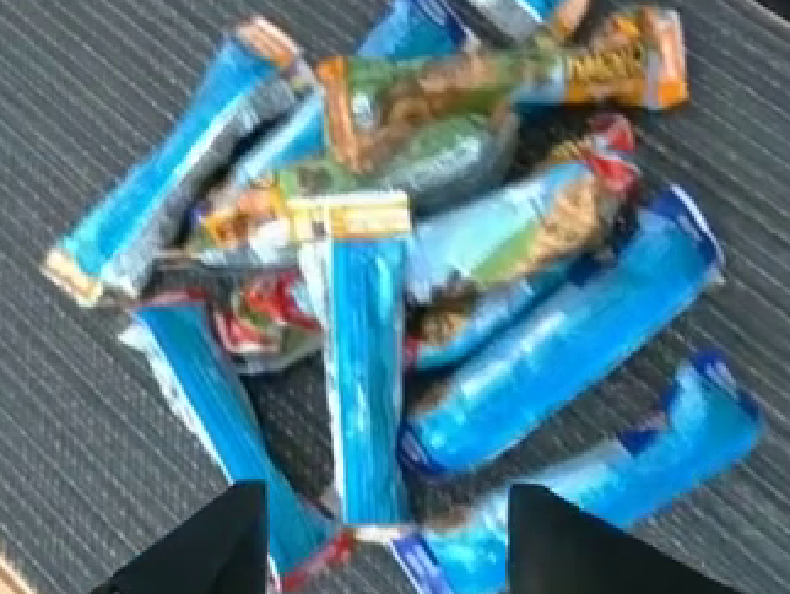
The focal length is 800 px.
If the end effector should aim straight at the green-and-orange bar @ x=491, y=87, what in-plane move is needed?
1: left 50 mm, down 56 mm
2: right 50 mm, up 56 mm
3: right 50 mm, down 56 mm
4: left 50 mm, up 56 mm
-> 2
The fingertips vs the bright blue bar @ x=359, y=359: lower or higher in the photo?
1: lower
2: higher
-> 1
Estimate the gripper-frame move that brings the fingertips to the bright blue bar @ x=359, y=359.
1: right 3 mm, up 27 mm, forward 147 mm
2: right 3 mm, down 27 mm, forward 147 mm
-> 2
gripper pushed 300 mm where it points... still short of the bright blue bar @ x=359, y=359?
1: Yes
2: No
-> 2
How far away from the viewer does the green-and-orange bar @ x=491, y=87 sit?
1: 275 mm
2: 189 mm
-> 1
